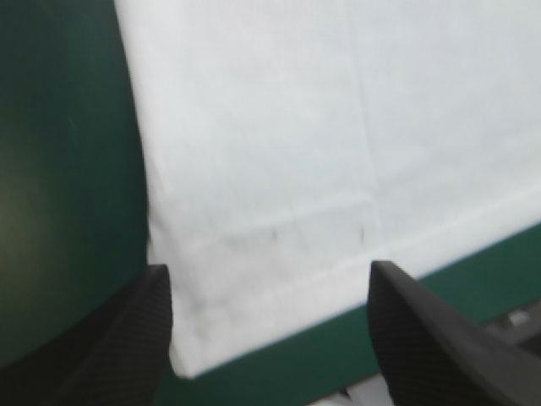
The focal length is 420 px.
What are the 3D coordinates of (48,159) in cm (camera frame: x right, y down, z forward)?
(-9.3, -1.0, 18.0)

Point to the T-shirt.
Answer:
(338, 127)

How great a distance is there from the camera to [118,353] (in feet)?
0.27

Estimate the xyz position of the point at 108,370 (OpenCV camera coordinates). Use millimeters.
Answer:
(-29, 35, 77)

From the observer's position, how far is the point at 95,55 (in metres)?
0.18

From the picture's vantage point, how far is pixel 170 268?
0.20 metres

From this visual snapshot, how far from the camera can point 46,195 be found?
184 mm

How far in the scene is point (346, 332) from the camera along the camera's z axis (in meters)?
0.23

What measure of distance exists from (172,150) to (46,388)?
0.14 metres

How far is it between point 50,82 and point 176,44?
55 millimetres

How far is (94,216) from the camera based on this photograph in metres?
0.19

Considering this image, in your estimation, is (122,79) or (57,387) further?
(122,79)

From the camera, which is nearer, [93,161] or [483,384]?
[483,384]

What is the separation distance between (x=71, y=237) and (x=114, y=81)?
7.2 centimetres

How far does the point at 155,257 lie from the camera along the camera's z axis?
0.654 ft

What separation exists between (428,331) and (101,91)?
0.512 feet

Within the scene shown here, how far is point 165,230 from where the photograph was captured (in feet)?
0.65

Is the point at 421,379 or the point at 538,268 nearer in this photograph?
the point at 421,379
